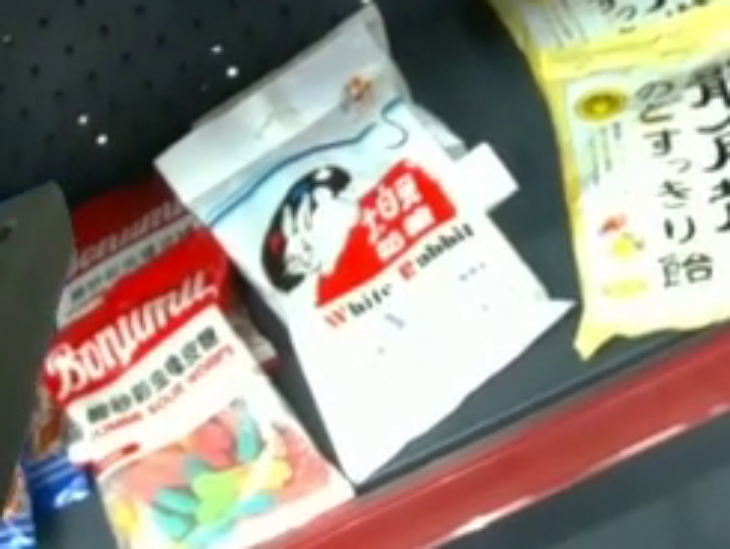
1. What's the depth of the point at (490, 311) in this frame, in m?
about 0.485m
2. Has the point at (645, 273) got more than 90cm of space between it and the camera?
nope
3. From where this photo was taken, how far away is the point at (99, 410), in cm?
about 52.3cm
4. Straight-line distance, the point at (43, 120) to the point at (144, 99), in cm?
about 6.3cm
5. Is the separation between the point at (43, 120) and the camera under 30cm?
nope
